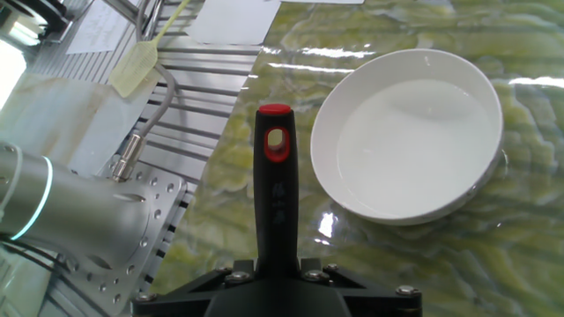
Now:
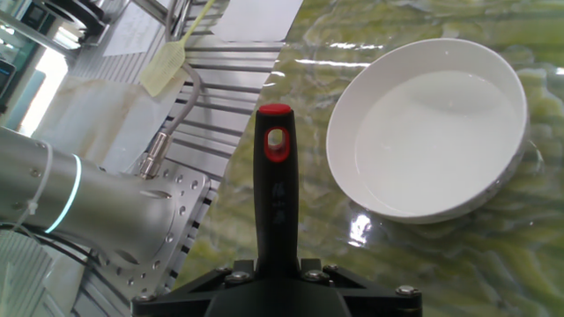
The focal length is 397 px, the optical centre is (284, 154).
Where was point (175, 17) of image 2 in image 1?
[146, 16]
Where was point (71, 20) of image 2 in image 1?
[31, 15]
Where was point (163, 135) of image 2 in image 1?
[136, 136]
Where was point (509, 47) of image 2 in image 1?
[481, 58]
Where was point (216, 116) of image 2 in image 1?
[192, 118]
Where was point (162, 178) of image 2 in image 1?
[135, 181]
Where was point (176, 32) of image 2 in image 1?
[147, 31]
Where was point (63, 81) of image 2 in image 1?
[20, 78]
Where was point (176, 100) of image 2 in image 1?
[148, 101]
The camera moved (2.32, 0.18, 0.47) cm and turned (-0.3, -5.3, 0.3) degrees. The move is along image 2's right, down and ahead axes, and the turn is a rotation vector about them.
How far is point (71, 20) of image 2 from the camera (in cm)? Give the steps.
Match in image 1: (31, 15)
Lens distortion: small
Without the rotation = (31, 15) rotated by (0.3, 5.3, -0.3) degrees = (79, 21)
Shift in x = 79 - 71 = 8 px, too small to triangulate
Estimated depth ~ 142.3 cm
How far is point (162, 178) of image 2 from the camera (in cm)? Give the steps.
Match in image 1: (135, 181)
Lens distortion: small
Without the rotation = (135, 181) rotated by (0.3, 5.3, -0.3) degrees = (176, 179)
Shift in x = 176 - 162 = 14 px
Pixels from centre = 176 - 284 = -108 px
Depth = (focal length * move right - pixels from centre * move ahead) / shift = (397 * 2.32 - (-108) * 0.47) / 14 = (921.04 - (-50.76)) / 14 = 971.8 / 14 = 69.4 cm
